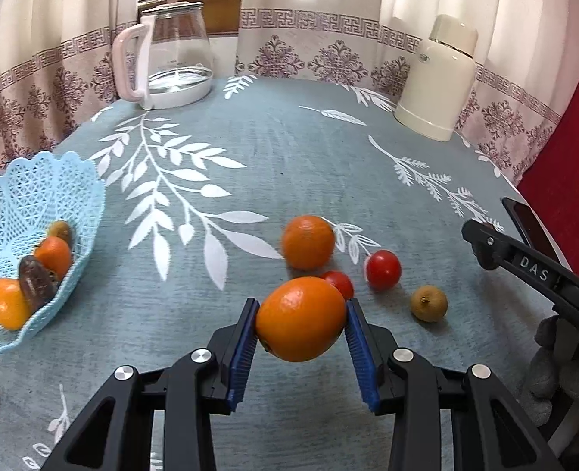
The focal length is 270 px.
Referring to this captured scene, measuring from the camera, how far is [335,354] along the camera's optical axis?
150 mm

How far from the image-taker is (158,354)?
13.6cm

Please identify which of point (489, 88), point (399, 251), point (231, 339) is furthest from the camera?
point (489, 88)

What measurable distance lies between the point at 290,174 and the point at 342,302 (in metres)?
0.19

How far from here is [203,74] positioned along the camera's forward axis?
0.42 m

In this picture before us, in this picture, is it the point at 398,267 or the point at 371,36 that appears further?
the point at 371,36

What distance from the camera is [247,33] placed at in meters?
0.45

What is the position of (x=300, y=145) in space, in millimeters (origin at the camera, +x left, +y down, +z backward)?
(-13, -113, -318)

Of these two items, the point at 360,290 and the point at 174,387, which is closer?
the point at 174,387

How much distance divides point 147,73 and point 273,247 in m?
0.38

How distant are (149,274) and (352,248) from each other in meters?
0.16

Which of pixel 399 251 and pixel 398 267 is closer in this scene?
pixel 398 267

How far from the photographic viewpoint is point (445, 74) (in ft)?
1.11

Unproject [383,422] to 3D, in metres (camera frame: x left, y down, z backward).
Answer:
(-0.054, 0.109, -0.120)

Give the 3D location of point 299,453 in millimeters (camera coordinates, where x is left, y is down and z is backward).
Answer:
(-4, 118, -108)

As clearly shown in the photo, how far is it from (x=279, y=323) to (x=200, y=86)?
1.486ft

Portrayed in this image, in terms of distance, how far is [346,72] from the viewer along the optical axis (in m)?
0.56

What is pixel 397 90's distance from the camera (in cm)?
60.5

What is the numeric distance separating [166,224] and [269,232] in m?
0.09

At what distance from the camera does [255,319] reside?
0.354 feet

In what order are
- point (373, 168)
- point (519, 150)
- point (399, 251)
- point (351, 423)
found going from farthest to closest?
point (519, 150)
point (373, 168)
point (399, 251)
point (351, 423)

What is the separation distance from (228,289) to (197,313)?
0.091ft

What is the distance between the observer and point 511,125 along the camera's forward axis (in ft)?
1.98
